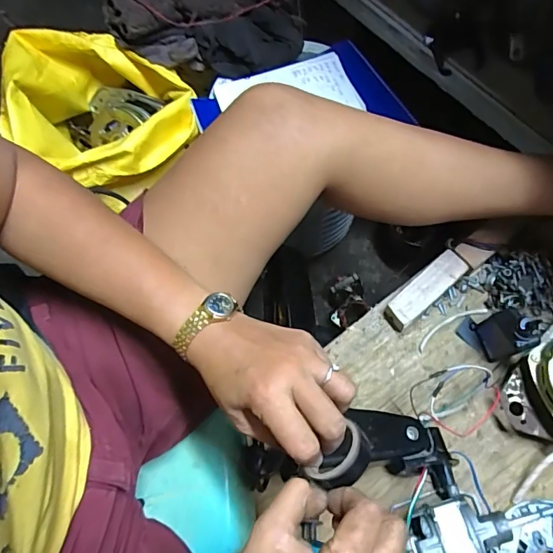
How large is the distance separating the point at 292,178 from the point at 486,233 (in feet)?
1.094

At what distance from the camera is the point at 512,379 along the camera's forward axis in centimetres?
54.0

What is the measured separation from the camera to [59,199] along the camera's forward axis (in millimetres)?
362

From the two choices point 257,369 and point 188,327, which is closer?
point 257,369

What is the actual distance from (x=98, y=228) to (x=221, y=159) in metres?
0.121

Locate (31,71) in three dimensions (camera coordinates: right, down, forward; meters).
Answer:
(-0.344, -0.292, 0.665)

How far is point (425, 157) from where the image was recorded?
18.05 inches

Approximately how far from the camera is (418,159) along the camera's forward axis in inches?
18.01

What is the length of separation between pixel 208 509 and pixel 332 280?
24.67 inches

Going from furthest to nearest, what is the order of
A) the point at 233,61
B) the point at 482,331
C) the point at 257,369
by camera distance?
the point at 233,61
the point at 482,331
the point at 257,369

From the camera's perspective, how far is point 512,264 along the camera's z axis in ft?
1.875

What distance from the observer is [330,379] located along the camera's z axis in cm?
30.6

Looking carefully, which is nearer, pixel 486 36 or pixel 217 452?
pixel 217 452

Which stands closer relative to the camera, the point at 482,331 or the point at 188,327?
the point at 188,327

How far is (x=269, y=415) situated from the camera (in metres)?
0.285

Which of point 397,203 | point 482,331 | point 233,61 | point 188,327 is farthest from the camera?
point 233,61

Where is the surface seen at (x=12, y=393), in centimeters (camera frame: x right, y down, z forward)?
(-15.1, 6.8, 27.4)

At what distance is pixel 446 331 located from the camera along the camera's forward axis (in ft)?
1.972

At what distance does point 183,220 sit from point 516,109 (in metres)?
0.525

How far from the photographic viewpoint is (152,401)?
443mm

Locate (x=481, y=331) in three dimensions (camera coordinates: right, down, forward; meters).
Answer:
(0.274, 0.073, 0.574)

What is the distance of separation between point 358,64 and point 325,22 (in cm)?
9.0

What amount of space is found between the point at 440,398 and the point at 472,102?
0.432 m
